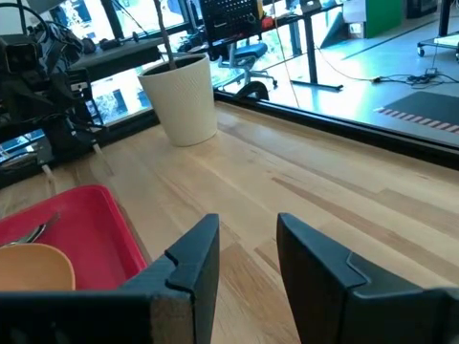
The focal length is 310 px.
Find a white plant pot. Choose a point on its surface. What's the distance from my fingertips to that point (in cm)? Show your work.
Where the fingertips would meet: pixel (251, 225), depth: about 10.9 cm
White plant pot: pixel (179, 91), depth: about 51.3 cm
Ahead = object depth - fingertip depth = 51.3 - 10.9 = 40.4 cm
Right of the fingertips: about -7.9 cm
Down from the fingertips: about -15.2 cm
Straight-line distance = sqrt(ahead^2 + right^2 + down^2) = sqrt(40.4^2 + (-7.9)^2 + (-15.2)^2) = 43.9 cm
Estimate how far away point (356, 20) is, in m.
4.08
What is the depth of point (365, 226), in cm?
30.0
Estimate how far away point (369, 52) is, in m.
3.92
